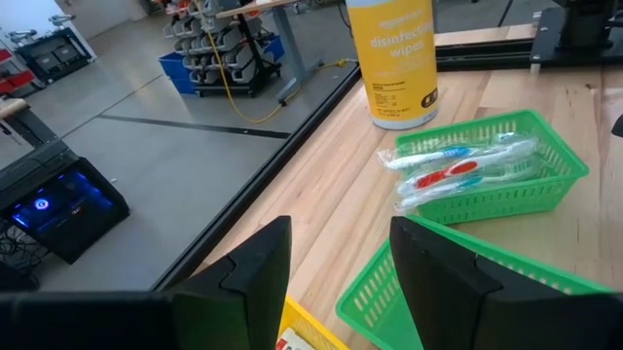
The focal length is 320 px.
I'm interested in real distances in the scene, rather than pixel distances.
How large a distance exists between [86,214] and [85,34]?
16.353ft

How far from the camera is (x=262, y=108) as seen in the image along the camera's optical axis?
2755 mm

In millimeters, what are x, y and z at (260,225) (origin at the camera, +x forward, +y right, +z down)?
(425, -72, 64)

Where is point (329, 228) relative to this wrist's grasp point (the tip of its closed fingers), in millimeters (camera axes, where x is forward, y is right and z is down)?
(272, 8, 43)

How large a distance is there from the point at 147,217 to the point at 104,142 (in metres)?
1.775

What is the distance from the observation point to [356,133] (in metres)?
0.517

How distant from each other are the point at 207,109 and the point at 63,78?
421.2 centimetres

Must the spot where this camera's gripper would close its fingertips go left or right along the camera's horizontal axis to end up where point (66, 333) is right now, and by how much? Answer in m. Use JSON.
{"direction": "left", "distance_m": 0.038}

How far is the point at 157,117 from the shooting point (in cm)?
340.4

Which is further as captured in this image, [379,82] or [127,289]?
[127,289]

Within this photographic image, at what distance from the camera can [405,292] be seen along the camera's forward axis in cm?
9.4

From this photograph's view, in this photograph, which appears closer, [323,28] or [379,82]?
[379,82]

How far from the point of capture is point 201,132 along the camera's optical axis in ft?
9.080

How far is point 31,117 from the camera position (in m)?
1.837

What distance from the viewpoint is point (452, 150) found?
338mm

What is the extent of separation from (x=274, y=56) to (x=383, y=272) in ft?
10.892

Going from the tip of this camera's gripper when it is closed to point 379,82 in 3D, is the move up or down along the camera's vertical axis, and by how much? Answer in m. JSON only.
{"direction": "up", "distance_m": 0.155}

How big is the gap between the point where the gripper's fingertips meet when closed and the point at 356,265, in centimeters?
23.7

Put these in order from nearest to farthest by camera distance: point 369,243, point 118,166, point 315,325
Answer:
point 315,325 < point 369,243 < point 118,166

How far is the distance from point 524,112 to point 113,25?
7044 mm

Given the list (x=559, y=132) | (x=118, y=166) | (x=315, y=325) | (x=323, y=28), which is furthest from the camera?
(x=323, y=28)

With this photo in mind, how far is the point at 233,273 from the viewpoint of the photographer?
0.067 meters

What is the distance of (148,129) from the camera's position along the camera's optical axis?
3187mm

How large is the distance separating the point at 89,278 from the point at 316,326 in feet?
6.670

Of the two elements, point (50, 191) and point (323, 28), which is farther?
point (323, 28)

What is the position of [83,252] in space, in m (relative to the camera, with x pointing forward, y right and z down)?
(1.938, -1.435, 0.463)

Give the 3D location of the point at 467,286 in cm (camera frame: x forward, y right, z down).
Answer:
(6.2, 3.0, 2.1)
